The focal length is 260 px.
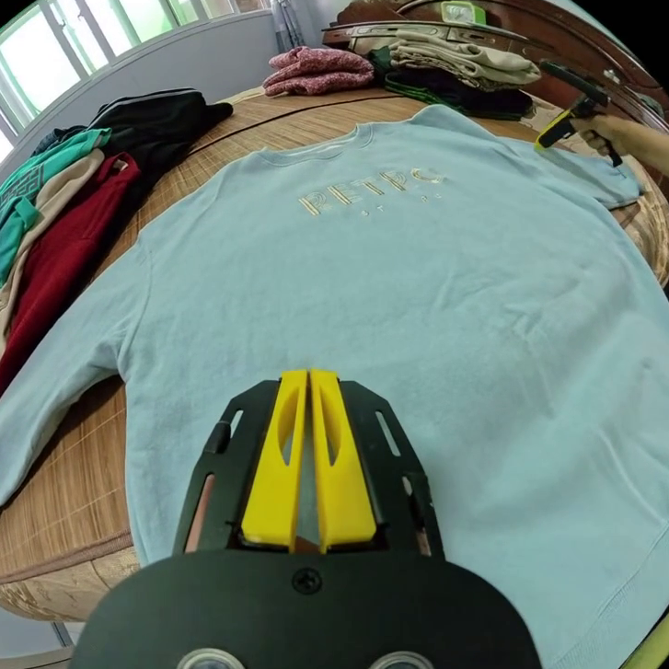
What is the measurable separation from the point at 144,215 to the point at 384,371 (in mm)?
609

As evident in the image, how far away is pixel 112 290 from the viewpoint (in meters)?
0.32

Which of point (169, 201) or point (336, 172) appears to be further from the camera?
point (169, 201)

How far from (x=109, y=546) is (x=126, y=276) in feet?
1.26

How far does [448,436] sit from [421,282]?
144 millimetres

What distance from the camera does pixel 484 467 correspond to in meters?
0.16

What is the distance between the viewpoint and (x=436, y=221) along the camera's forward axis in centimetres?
29.7

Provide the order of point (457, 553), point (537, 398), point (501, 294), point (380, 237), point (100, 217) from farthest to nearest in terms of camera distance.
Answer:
point (100, 217) > point (380, 237) > point (501, 294) > point (537, 398) > point (457, 553)

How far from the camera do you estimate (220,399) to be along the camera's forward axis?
0.20 metres

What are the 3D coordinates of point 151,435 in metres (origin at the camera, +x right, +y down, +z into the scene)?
(-0.163, 0.085, 0.182)

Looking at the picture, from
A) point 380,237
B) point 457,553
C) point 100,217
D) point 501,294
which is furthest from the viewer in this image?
point 100,217

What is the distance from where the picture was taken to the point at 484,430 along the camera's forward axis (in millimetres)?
172

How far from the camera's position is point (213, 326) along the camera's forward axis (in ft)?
0.80

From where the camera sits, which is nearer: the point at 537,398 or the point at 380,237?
the point at 537,398

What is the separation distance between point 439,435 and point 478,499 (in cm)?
5.7

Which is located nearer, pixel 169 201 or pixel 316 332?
pixel 316 332

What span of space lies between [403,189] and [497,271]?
7.24 inches

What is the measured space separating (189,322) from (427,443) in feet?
0.83

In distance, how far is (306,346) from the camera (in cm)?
22.2

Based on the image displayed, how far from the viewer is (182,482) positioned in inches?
6.47

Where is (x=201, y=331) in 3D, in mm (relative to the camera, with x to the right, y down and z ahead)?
(-133, -6, 242)

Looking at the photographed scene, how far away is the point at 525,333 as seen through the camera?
20.8cm

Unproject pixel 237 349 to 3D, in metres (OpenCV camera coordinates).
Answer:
(-0.088, 0.012, 0.227)
